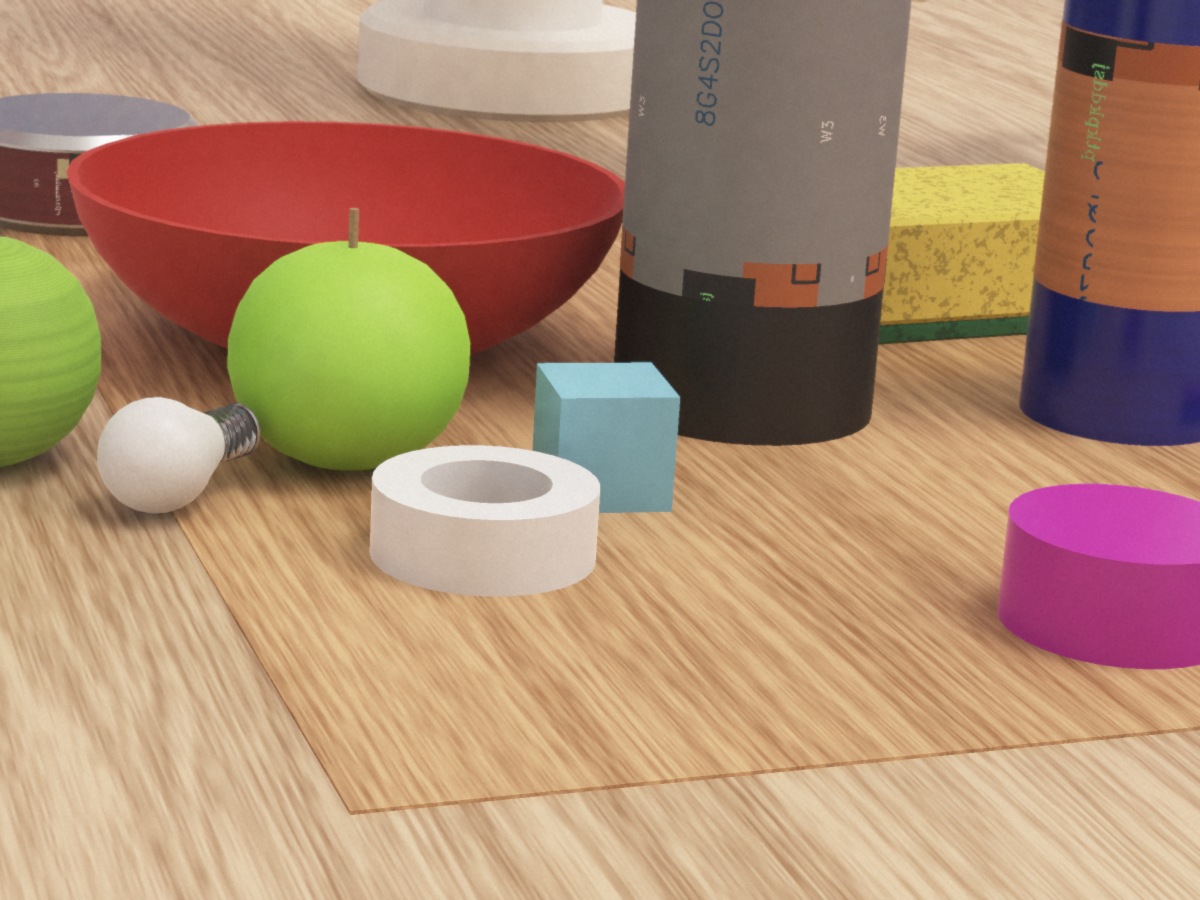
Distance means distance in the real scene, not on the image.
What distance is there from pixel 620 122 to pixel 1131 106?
1.514 feet

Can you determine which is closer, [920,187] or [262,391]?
[262,391]

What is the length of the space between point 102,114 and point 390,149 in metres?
0.126

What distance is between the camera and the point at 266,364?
2.245ft

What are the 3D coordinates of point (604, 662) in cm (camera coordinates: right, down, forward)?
(0.1, 4.7, 59.8)

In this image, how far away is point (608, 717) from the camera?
0.569 meters

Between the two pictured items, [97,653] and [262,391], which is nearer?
[97,653]

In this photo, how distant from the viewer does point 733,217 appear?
2.408ft

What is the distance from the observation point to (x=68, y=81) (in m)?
1.198

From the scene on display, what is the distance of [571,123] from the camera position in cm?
117.6

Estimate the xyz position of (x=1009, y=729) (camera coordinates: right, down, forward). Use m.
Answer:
(0.087, 0.059, 0.576)

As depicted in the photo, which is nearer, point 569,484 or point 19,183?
point 569,484

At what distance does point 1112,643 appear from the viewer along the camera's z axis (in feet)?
2.006

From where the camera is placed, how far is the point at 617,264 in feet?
3.083

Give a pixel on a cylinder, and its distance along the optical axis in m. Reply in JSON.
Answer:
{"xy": [1104, 575], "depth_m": 0.608}

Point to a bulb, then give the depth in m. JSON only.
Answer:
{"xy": [170, 450], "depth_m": 0.656}

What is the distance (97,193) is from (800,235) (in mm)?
227

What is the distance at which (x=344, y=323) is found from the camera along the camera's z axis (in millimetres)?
679

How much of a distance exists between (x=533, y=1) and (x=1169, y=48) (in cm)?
48.9
